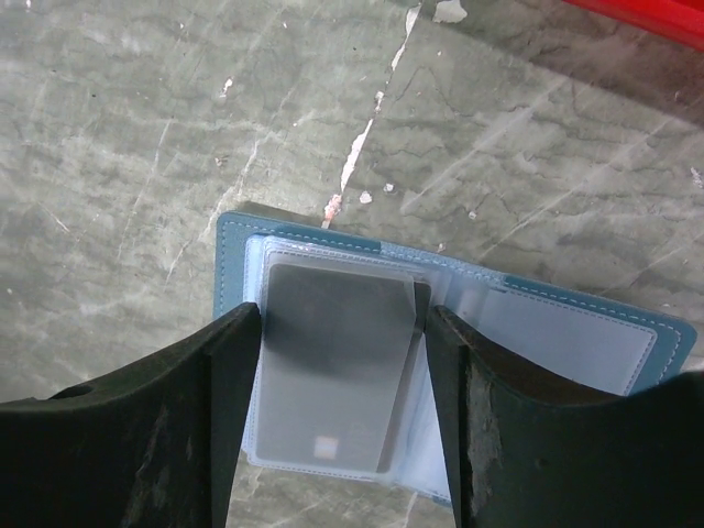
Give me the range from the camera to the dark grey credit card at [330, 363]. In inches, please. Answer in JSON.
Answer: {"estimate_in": 5.9}
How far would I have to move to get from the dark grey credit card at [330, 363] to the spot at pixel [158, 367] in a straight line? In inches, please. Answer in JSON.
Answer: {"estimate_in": 2.8}
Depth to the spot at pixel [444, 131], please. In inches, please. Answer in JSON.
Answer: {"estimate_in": 5.3}
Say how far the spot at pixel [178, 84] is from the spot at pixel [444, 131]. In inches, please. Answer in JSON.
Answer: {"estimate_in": 3.6}
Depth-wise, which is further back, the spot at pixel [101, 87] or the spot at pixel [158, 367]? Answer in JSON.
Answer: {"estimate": "spot at pixel [101, 87]"}
